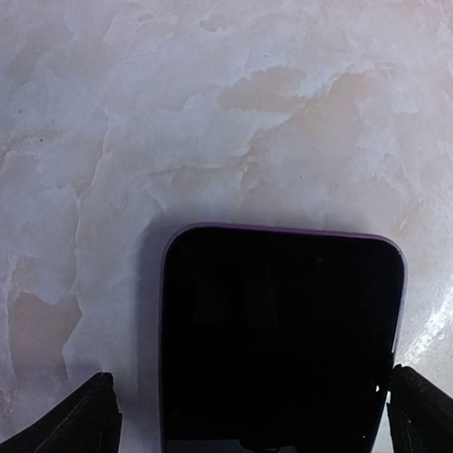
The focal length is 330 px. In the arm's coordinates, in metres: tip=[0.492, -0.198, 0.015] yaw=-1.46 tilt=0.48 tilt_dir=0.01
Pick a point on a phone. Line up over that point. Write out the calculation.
Phone: at (279, 318)
Spot straight below the gripper: (252, 392)
Error right in the image ≈ 0.008 m
Error up in the image ≈ 0.025 m
Image right, in the arm's axes = (cos(yaw), sin(yaw)) = (cos(-1.46), sin(-1.46)) = (0.111, -0.994)
Image up, in the arm's axes = (-sin(yaw), cos(yaw)) = (0.994, 0.111)
Move = error right × image right + error up × image up = 0.008 × (0.111, -0.994) + 0.025 × (0.994, 0.111) = (0.026, -0.005) m
Goal = tip + move = (0.492, -0.198) + (0.026, -0.005) = (0.518, -0.203) m
Distance to move = √(0.026² + (-0.005)²) = 0.026 m
Lined up before the move (within 0.02 m)? 0.026 ≥ 0.02, so no
